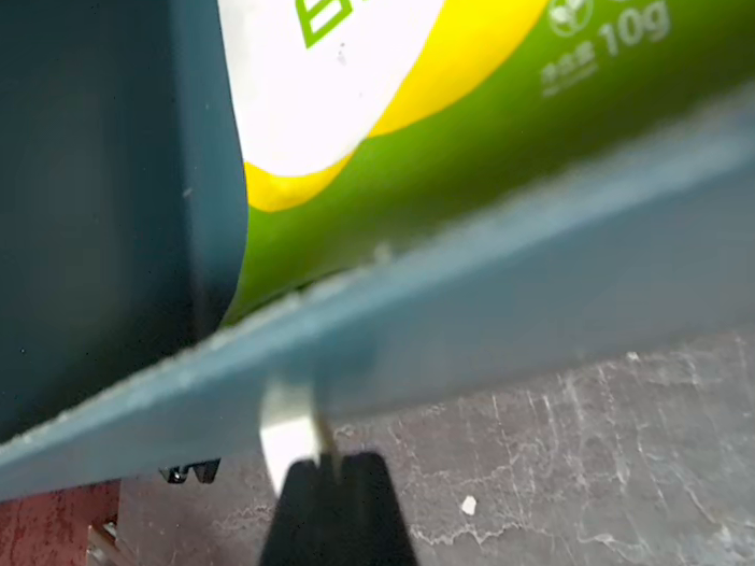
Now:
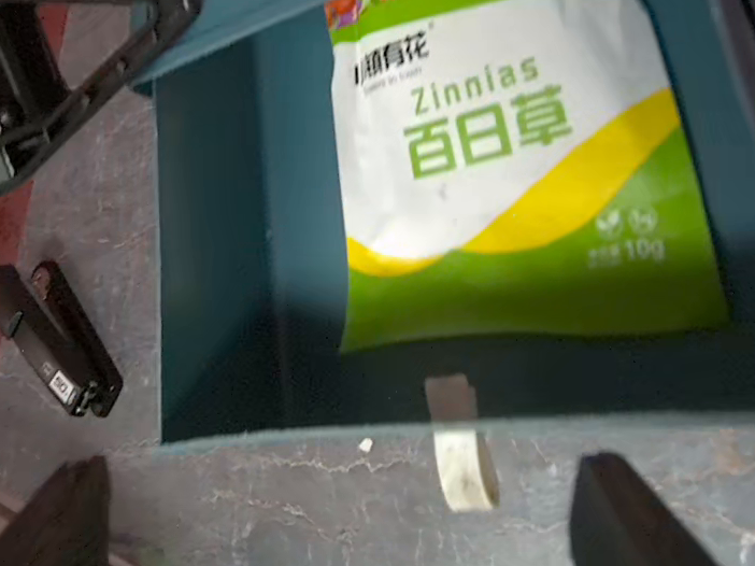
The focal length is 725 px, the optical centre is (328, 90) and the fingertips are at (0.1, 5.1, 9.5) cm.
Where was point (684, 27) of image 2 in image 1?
out of view
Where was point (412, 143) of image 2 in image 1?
out of view
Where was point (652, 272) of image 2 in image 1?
[648, 58]
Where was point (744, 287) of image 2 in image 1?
out of view
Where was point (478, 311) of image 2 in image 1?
[394, 219]
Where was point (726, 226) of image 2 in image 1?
out of view
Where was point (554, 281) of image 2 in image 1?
[493, 138]
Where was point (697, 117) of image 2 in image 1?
out of view
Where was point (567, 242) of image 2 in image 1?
[509, 67]
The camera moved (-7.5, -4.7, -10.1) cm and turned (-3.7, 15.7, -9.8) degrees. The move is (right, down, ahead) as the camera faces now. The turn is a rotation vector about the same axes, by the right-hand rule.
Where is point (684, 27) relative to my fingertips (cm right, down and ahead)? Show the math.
Match in image 1: out of view, so can't triangulate
Depth ≈ 21.0 cm
Right of the camera = (x - centre x) * depth / focal length = (684 - 328) * 21.0 / 725 = 10.3 cm
Down from the camera = (y - centre y) * depth / focal length = (27 - 90) * 21.0 / 725 = -1.8 cm
Offset = (right, down, depth) - fingertips = (10.3, -1.8, 21.0) - (0.1, 5.1, 9.5) = (10.2, -6.9, 11.5) cm
Is that point where the fingertips would close? no
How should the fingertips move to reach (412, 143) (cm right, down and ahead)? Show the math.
Match in image 1: out of view, so can't triangulate
Depth ≈ 24.9 cm
Right of the camera = (x - centre x) * depth / focal length = (412 - 328) * 24.9 / 725 = 2.9 cm
Down from the camera = (y - centre y) * depth / focal length = (143 - 90) * 24.9 / 725 = 1.8 cm
Offset = (right, down, depth) - fingertips = (2.9, 1.8, 24.9) - (0.1, 5.1, 9.5) = (2.8, -3.3, 15.4) cm
Is that point where the fingertips would close? no
